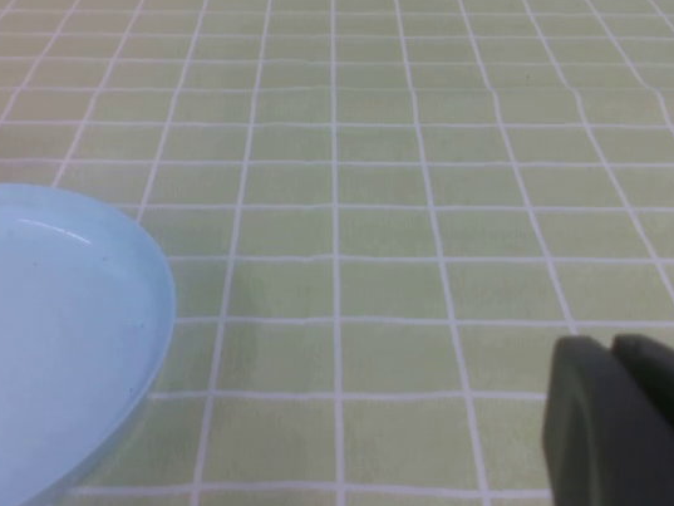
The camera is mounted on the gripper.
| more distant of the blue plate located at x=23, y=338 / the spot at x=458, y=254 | The spot at x=458, y=254. |
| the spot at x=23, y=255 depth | 0.32m. |
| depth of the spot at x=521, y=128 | 0.43m. |
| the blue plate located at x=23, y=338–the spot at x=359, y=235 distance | 0.15m. |
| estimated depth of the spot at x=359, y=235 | 0.35m. |
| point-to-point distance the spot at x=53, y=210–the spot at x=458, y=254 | 0.18m. |
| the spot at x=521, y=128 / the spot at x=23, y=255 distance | 0.27m. |
